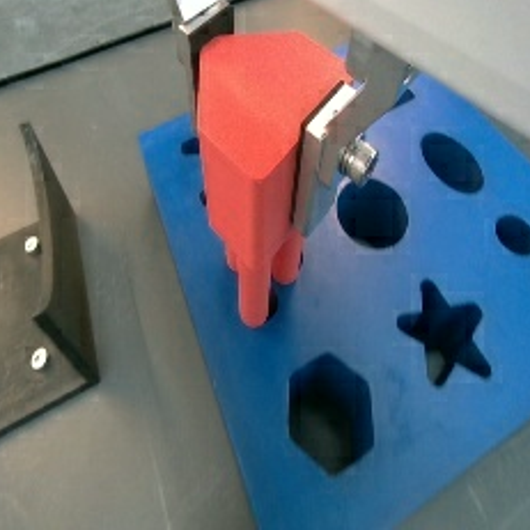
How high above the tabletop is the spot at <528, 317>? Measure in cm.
5.0
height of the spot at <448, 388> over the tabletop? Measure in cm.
5.0
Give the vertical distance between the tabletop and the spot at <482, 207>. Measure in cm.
4.9
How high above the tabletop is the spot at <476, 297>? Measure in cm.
4.9
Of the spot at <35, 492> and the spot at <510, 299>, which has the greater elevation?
spot at <510, 299>
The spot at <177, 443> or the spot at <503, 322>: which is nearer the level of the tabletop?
spot at <177, 443>
